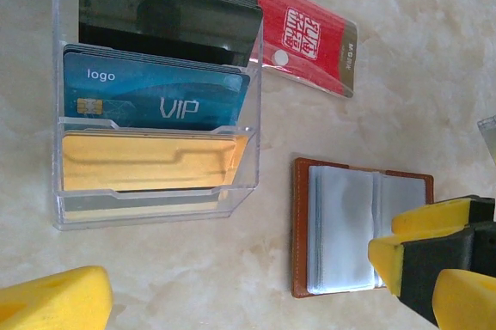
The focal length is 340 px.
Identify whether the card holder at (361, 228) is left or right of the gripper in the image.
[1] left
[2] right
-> [2]
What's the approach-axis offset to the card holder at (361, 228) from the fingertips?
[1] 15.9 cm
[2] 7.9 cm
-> [1]
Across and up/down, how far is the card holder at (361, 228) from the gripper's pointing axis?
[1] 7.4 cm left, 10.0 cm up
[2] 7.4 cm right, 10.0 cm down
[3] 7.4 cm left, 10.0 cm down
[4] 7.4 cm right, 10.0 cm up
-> [2]
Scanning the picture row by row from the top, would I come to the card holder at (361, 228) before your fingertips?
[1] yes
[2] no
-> [1]
